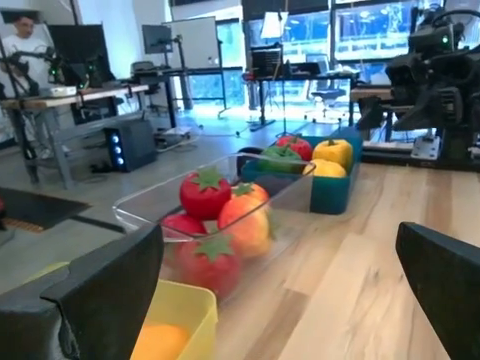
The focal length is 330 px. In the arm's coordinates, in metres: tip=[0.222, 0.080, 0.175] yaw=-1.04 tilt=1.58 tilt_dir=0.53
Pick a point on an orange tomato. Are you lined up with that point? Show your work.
Orange tomato: at (161, 343)
Where the gripper would land if lowered vertically: below the picture
Offset right in the picture ~ -0.084 m
Offset up in the picture ~ 0.094 m
Picture right, in the arm's axes = (cos(yaw), sin(yaw)) = (cos(-1.04), sin(-1.04)) = (0.506, -0.862)
Picture up, in the arm's axes = (-sin(yaw), cos(yaw)) = (0.862, 0.506)
Move = offset right * picture right + offset up * picture up = -0.084 * (0.506, -0.862) + 0.094 * (0.862, 0.506) = (0.039, 0.120) m
Goal = tip + move = (0.222, 0.080) + (0.039, 0.120) = (0.261, 0.200) m
Distance to move = sqrt(0.039**2 + 0.120**2) = 0.126 m
Lined up (within 0.02 m)? 0.126 >= 0.02, so no
